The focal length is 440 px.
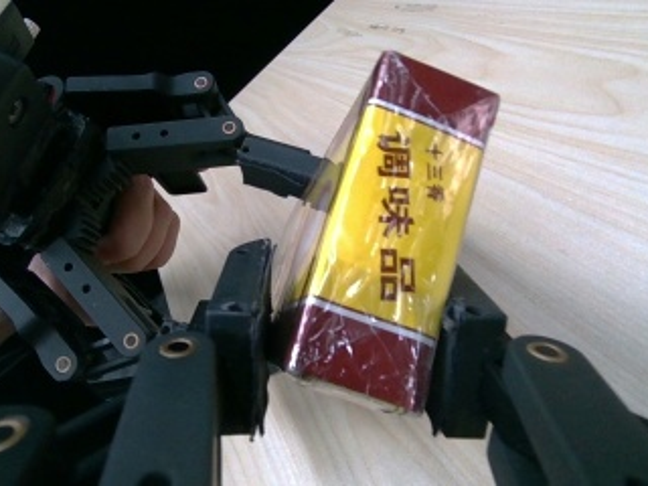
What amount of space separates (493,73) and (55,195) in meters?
0.230

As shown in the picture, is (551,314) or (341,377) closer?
(341,377)

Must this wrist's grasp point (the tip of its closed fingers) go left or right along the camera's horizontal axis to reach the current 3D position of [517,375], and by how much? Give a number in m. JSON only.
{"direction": "right", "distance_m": 0.028}

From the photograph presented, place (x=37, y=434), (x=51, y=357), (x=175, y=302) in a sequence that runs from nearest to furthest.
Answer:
(x=37, y=434) < (x=51, y=357) < (x=175, y=302)

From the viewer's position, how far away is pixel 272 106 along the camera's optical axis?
397 millimetres

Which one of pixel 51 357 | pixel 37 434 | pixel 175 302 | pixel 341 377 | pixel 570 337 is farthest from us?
pixel 175 302

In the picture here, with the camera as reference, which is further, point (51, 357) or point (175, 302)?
point (175, 302)

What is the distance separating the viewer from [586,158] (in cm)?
19.0

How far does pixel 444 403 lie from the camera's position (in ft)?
0.260

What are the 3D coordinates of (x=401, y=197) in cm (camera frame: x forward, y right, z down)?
(7.8, 1.3, -0.8)

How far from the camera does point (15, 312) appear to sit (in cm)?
13.2

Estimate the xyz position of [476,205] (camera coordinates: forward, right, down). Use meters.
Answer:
(0.207, 0.069, -0.017)

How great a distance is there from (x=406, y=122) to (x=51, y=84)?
143 mm

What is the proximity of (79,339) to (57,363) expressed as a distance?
0.010 m

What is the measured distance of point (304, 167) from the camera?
0.488ft

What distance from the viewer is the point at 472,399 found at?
0.258 feet

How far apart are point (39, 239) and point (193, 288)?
157 mm

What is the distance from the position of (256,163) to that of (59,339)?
8.5cm

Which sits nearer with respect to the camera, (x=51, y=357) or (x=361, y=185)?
(x=361, y=185)

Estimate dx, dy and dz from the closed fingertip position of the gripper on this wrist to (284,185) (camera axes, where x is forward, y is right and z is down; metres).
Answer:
(0.045, -0.015, -0.027)

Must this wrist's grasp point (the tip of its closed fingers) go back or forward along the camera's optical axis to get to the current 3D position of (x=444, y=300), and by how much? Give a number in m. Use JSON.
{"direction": "back", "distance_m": 0.034}

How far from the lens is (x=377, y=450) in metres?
0.165

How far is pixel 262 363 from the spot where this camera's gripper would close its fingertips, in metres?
0.038

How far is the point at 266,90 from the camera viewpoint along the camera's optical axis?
0.429 m

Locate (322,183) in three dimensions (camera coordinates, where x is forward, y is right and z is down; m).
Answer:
(0.097, 0.000, -0.013)

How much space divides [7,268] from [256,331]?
0.384 feet

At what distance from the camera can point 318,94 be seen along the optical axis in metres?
0.357
